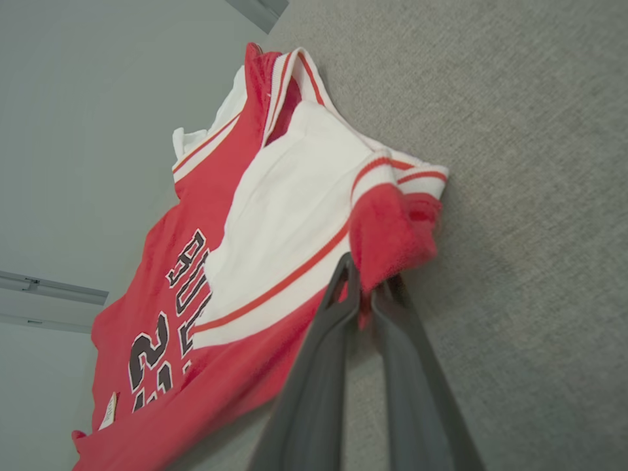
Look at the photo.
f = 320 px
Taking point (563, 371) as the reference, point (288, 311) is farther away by 59 millimetres.
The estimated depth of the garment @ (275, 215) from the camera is 166 millimetres.
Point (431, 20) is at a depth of 142 millimetres.
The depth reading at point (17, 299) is 1011 millimetres.
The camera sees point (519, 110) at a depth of 101 millimetres.
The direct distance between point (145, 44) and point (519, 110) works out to 748 millimetres.
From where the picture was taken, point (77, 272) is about 1056 millimetres away.
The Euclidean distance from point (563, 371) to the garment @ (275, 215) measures 132 millimetres.
